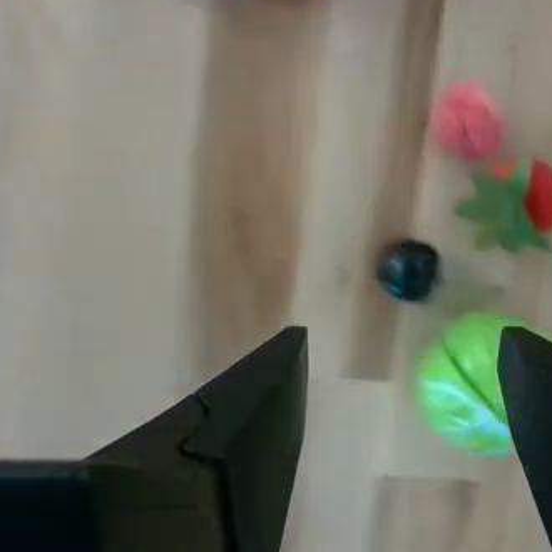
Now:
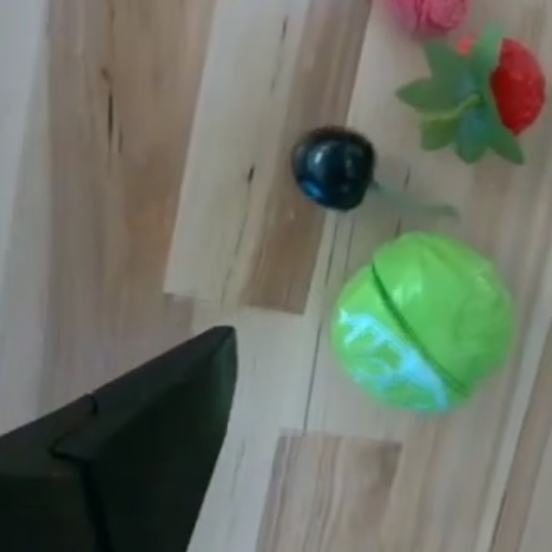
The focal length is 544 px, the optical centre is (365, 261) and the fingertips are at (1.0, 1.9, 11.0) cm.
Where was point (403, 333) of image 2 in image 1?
[475, 393]
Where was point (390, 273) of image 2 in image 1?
[459, 346]
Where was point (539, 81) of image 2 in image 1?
out of view
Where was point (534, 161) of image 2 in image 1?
out of view
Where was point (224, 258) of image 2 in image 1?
[328, 341]
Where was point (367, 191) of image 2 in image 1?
[433, 284]
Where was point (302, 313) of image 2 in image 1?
[389, 379]
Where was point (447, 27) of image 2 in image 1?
[487, 157]
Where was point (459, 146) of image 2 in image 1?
[503, 245]
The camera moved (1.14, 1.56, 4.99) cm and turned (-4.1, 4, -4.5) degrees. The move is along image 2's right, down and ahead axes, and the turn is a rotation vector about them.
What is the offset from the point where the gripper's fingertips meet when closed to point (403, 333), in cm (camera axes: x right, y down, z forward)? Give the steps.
Same point in image 1: (475, 393)
Lens distortion: small
Corrected for the turn = (475, 393) rotated by (4.1, -4, 4.5) degrees = (426, 358)
Parallax in y = 358 - 333 = 25 px
Pixels from centre = 358 - 261 = 97 px
Depth = (focal length * move down - pixels from centre * move ahead) / parallax = (544 * 1.56 - 97 * 4.99) / 25 = (848.64 - 484.03) / 25 = 364.61 / 25 = 14.6 cm
Right of the camera = (x - centre x) * depth / focal length = (403 - 365) * 14.6 / 544 = 1.0 cm
Down from the camera = (y - centre y) * depth / focal length = (333 - 261) * 14.6 / 544 = 1.9 cm
From the fingertips = (right, down, depth) - fingertips = (1.0, 1.9, 14.6) - (1.0, 1.9, 11.0) = (0.0, 0.0, 3.6) cm
Between the fingers? no
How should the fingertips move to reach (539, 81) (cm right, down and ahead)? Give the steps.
Same point in image 1: out of view, so can't triangulate
Depth by eye ~ 14.8 cm
Right of the camera = (x - centre x) * depth / focal length = (539 - 365) * 14.8 / 544 = 4.7 cm
Down from the camera = (y - centre y) * depth / focal length = (81 - 261) * 14.8 / 544 = -4.9 cm
From the fingertips = (right, down, depth) - fingertips = (4.7, -4.9, 14.8) - (1.0, 1.9, 11.0) = (3.7, -6.8, 3.8) cm
Between the fingers? no
